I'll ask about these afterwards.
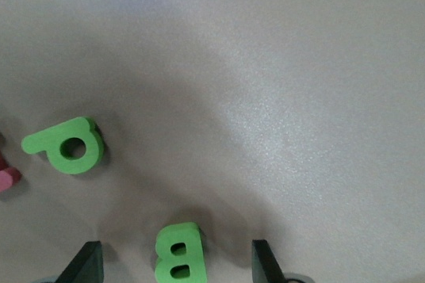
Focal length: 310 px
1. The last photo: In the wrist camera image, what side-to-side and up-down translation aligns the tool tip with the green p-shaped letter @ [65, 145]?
5.0 centimeters left, then 5.9 centimeters up
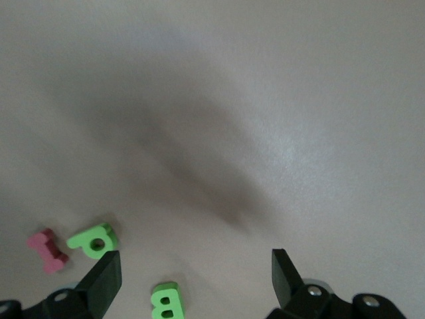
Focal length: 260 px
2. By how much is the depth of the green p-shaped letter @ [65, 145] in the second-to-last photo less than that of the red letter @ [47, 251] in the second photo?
5.1 centimeters
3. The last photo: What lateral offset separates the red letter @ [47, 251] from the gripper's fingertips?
11.5 centimeters left
